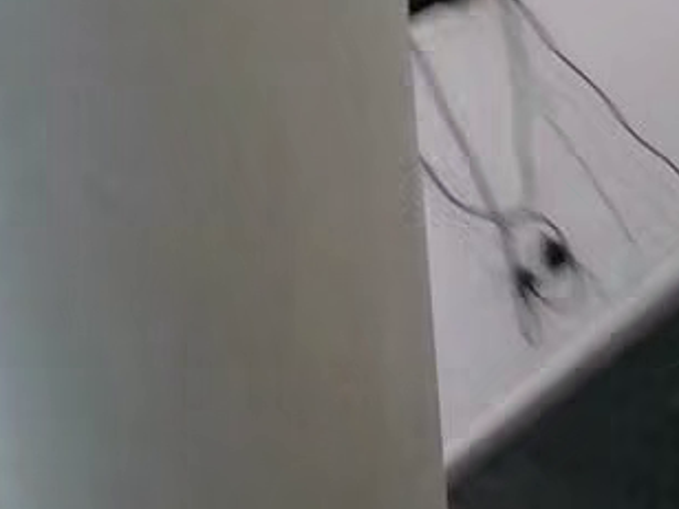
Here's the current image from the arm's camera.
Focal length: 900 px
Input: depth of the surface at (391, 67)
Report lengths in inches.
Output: 2.5 inches
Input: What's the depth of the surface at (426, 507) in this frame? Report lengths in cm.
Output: 7.0 centimetres
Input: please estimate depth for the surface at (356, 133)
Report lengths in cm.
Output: 6.1 centimetres
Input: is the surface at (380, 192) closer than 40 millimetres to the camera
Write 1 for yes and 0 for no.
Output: 0
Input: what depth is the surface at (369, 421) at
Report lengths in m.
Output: 0.063 metres
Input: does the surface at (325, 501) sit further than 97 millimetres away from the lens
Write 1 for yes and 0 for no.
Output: 0
